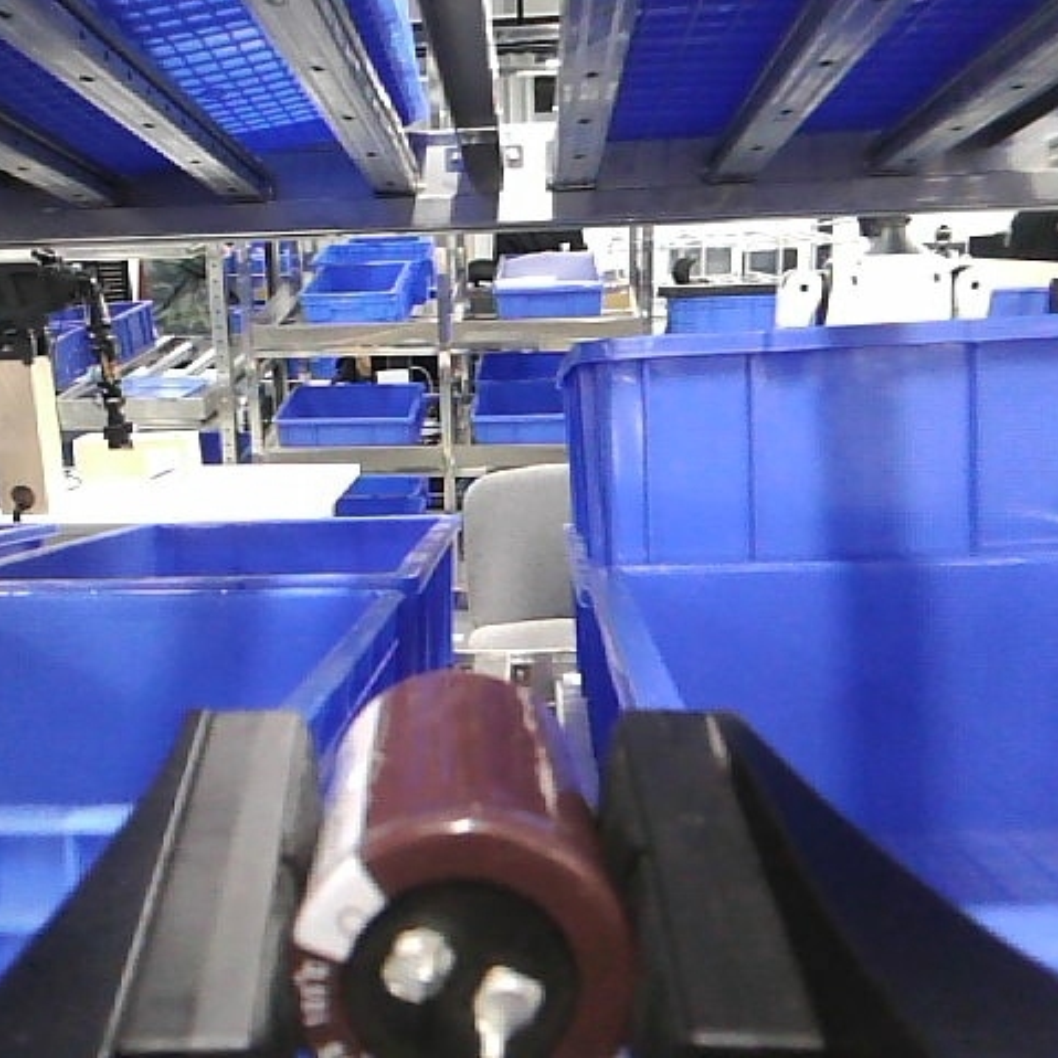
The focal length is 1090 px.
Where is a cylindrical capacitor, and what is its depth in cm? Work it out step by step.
Position in the image: (460, 926)
Edge pixels: (314, 864), (601, 864)
Size in pixels = 601 - 314 = 287 px
Real size: about 2.5 cm
Depth = focal length * real size / size in pixels = 1090 * 2.5 / 287 = 9.5 cm
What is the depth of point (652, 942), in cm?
8.5
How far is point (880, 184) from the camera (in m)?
0.94
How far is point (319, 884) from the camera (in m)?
0.09
